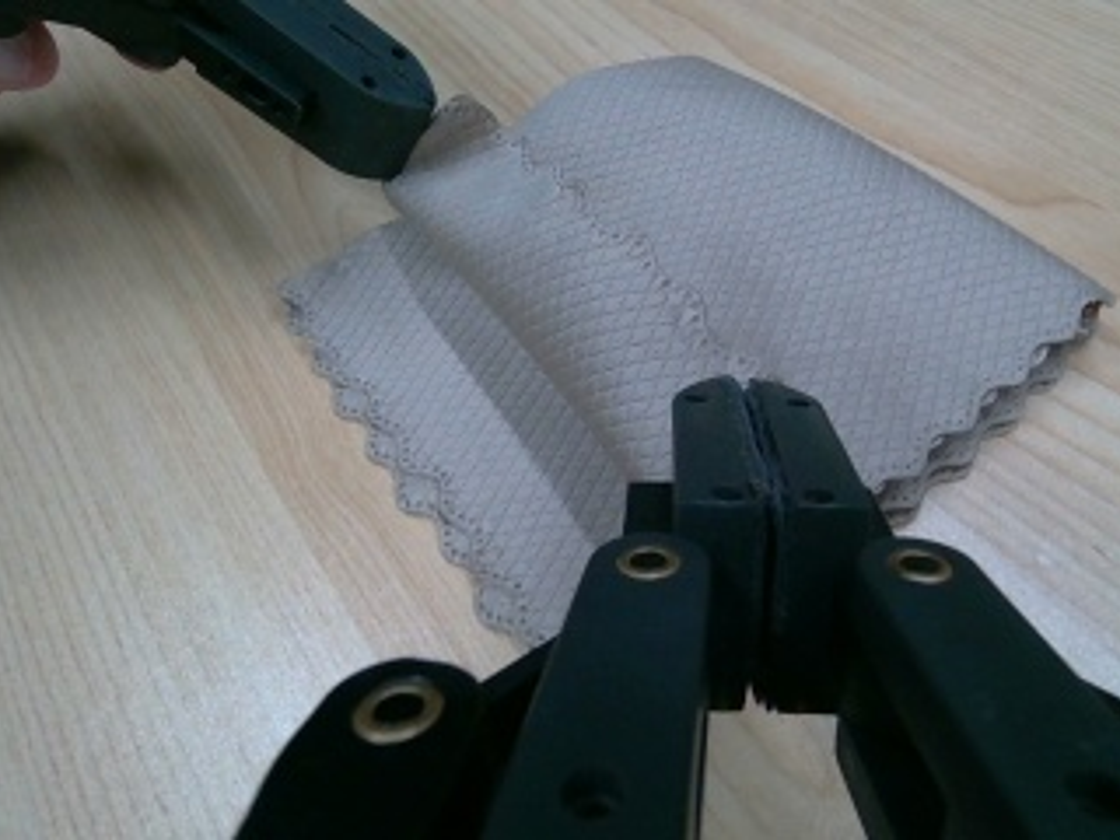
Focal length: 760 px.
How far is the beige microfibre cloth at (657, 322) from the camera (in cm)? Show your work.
True span ≈ 12.0 cm
Edges: (403, 506), (892, 154)
Span in pixels = sqrt((892 - 403)^2 + (506 - 154)^2) = 603 px
Depth = focal length * true span / span in pixels = 760 * 12.0 / 603 = 15.1 cm
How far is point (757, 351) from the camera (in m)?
0.13
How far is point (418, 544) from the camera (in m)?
0.14
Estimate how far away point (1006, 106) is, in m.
0.19
